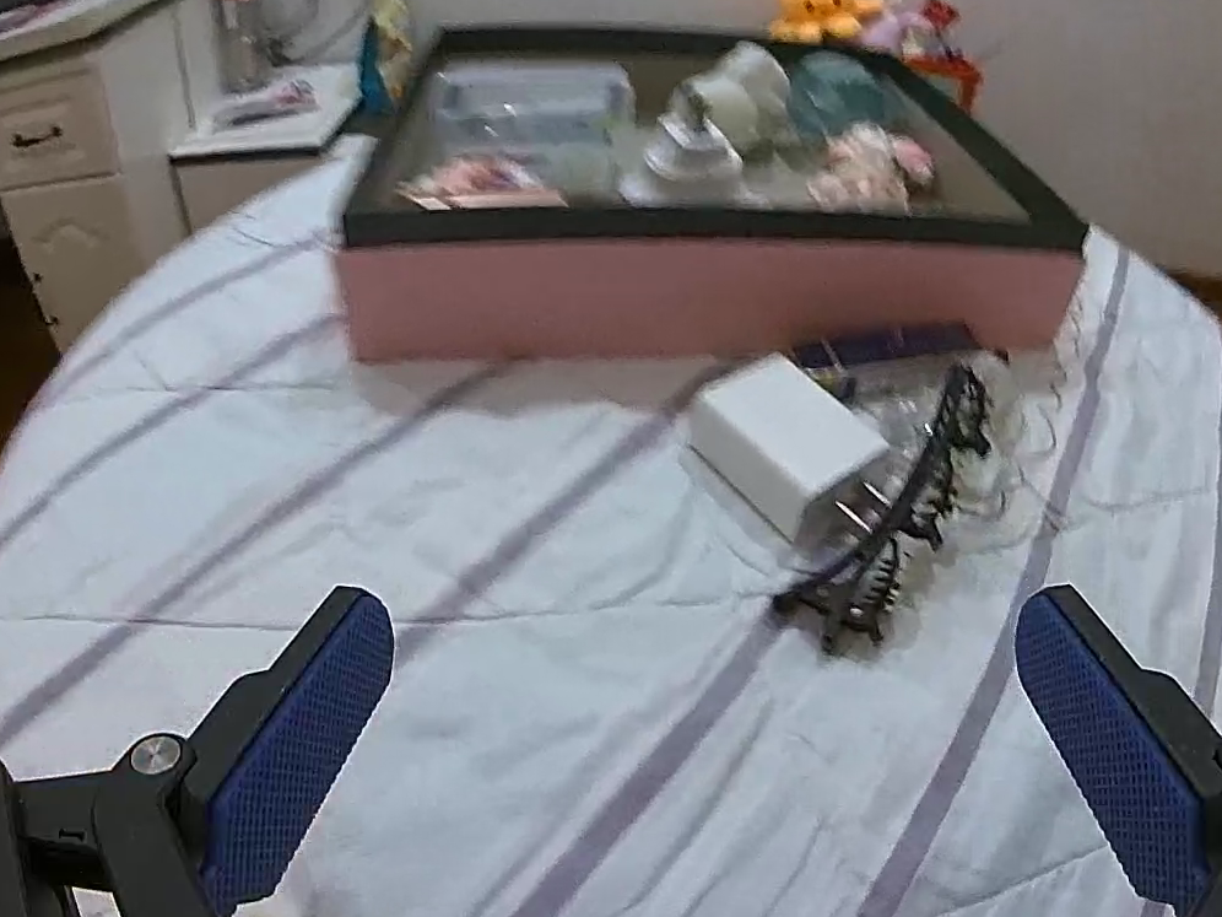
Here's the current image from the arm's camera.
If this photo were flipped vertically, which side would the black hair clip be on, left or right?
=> right
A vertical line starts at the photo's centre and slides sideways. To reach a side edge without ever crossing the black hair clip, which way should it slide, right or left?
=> left
